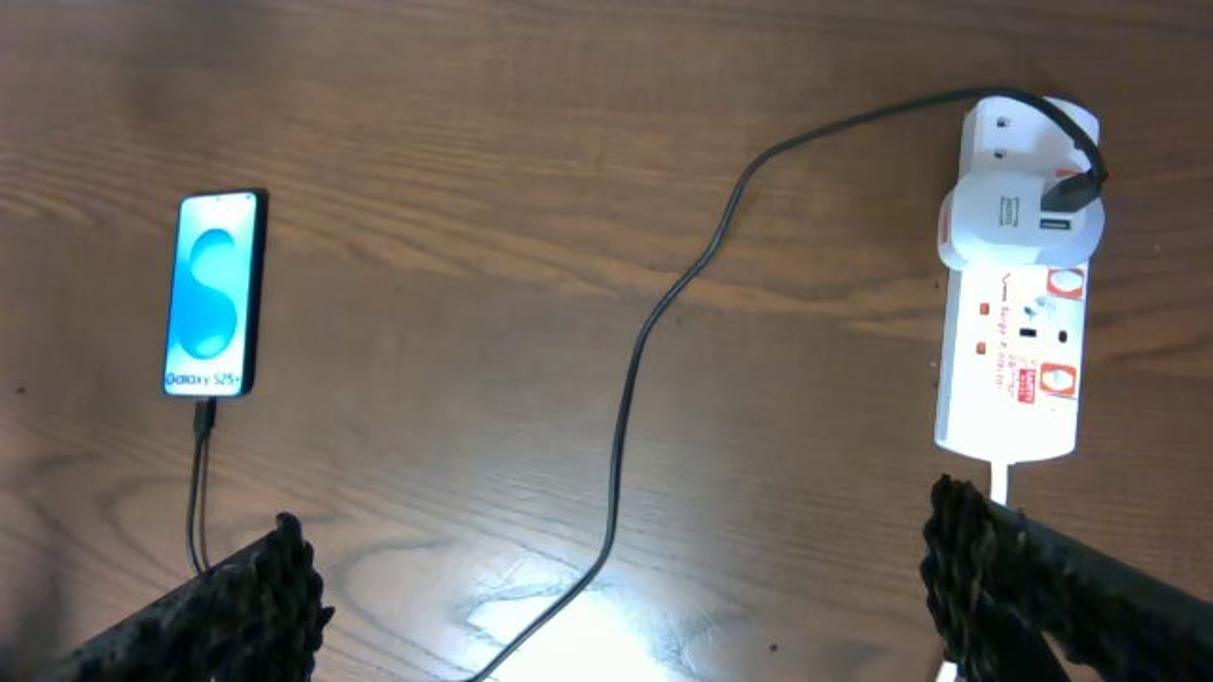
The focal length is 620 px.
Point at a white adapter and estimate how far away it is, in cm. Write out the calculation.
Position in the image: (1020, 271)
Edges: (991, 462), (1034, 110)
Size in pixels = √((1034 − 991)² + (462 − 110)²) = 355 px
True size ≈ 19.7 cm
Depth = focal length × true size ÷ size in pixels = 620 × 19.7 ÷ 355 = 34.4 cm
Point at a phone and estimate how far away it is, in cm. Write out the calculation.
Position in the image: (220, 220)
Edges: (207, 396), (223, 192)
Size in pixels = √((223 − 207)² + (396 − 192)²) = 205 px
True size ≈ 15.6 cm
Depth = focal length × true size ÷ size in pixels = 620 × 15.6 ÷ 205 = 47.2 cm
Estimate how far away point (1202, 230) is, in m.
0.342
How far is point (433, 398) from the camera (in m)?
0.425
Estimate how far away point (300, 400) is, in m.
0.447
